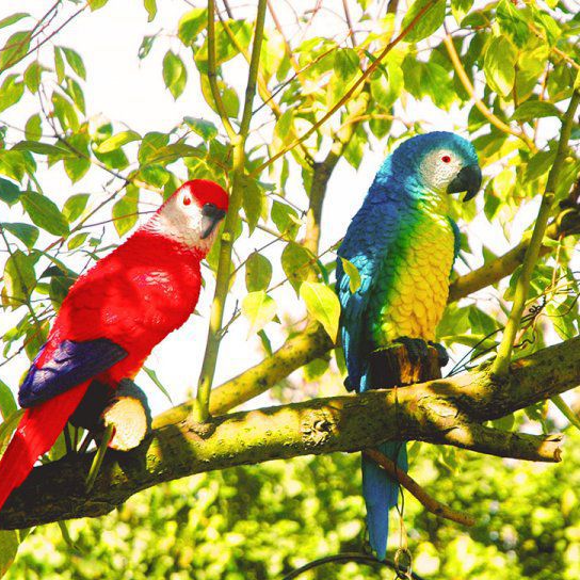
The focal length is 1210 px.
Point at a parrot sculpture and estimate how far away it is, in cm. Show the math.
Location: (400, 278)
Edge pixels: (377, 557), (425, 134)
Apparent size = √((425 − 377)² + (557 − 134)²) = 426 px
Real size ≈ 44.6 cm
Depth = focal length × real size / apparent size = 1210 × 44.6 / 426 = 126.7 cm
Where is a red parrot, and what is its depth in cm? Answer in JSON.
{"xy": [110, 331], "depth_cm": 102.6}
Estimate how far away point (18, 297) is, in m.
1.107
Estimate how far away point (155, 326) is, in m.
1.044
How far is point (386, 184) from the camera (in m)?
1.332
